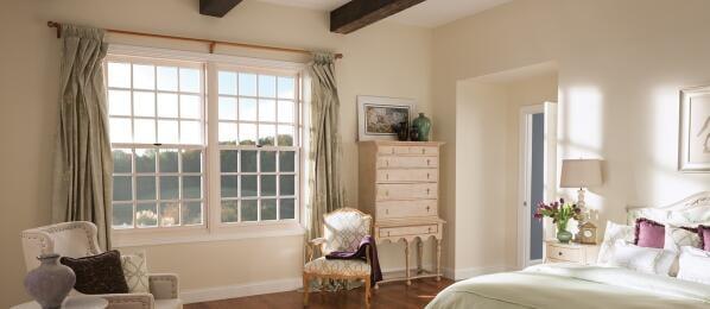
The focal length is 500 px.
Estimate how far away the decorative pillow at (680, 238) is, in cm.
352.7
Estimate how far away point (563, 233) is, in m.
4.480
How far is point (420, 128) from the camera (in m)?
6.047
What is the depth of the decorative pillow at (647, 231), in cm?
372.5
